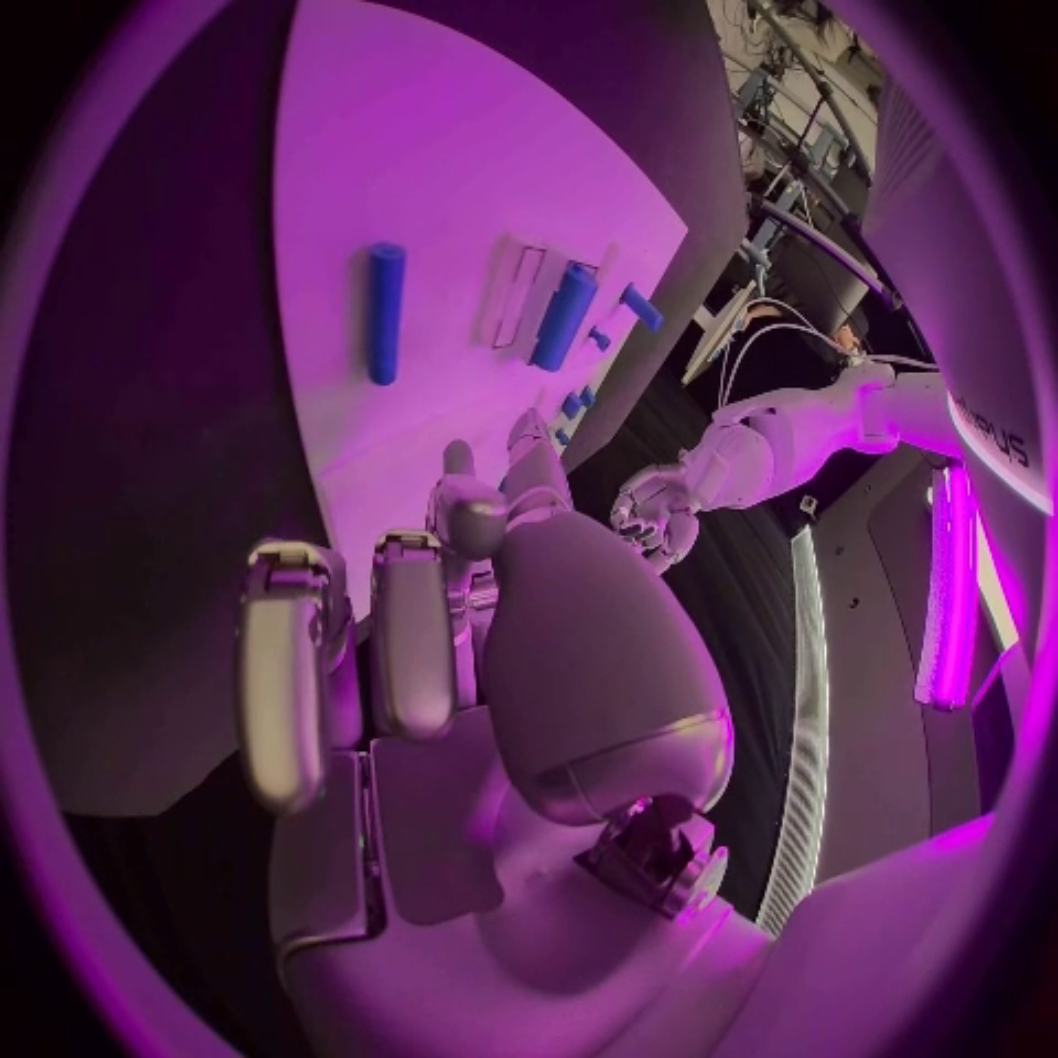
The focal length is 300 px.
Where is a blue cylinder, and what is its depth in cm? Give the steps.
Location: (567, 309)
Endpoints: (540, 367), (585, 269)
Span in pixels = sqrt((585 - 540)^2 + (367 - 269)^2) = 108 px
Actual span: about 6.2 cm
Depth = focal length * actual span / span in pixels = 300 * 6.2 / 108 = 17.2 cm
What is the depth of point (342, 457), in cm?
14.9
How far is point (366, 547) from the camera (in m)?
0.222
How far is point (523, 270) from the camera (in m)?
0.138
